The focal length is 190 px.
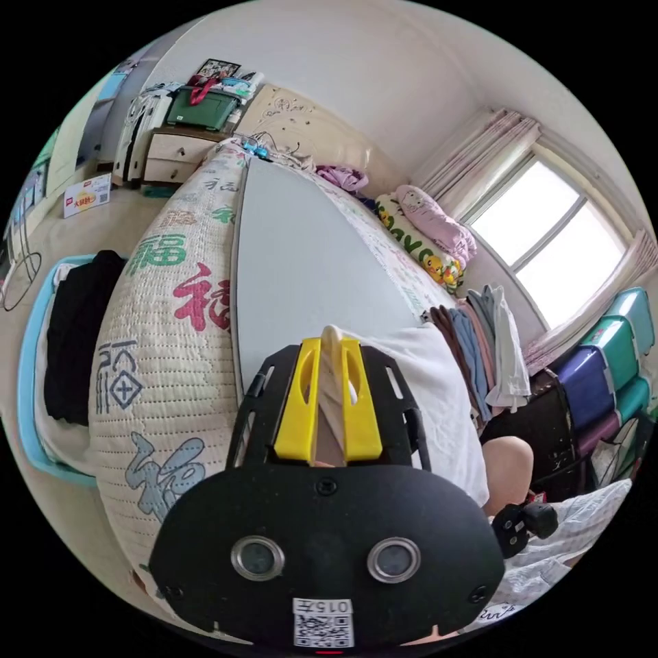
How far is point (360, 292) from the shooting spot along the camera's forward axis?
0.364m

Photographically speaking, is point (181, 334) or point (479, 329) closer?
point (181, 334)

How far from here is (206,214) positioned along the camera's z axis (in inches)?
10.93

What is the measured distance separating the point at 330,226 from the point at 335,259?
0.183 metres

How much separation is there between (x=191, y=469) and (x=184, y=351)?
10.7 cm

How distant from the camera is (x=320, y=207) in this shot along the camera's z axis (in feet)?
1.865

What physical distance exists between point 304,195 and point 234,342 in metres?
0.629

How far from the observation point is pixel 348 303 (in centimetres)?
31.9

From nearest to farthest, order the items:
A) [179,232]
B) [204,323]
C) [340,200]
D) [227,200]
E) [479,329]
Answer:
1. [204,323]
2. [179,232]
3. [227,200]
4. [479,329]
5. [340,200]

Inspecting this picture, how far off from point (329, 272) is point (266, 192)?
1.135 feet

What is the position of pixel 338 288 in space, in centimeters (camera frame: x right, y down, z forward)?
(1.0, -8.0, 32.9)

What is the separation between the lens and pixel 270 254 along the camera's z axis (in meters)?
0.283

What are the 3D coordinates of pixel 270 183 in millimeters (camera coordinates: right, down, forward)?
(-202, -494, 492)

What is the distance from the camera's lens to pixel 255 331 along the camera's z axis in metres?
0.197

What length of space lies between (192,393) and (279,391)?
11.5 centimetres

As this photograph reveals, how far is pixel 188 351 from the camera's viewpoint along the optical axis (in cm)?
15.5

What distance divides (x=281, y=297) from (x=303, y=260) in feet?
0.372

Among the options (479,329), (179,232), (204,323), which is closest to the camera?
(204,323)

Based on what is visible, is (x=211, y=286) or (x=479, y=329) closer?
(x=211, y=286)

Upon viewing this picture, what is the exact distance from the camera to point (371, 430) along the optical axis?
6.7 cm

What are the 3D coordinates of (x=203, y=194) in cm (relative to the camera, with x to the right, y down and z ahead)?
(-29.9, -32.6, 31.2)

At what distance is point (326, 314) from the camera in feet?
0.894
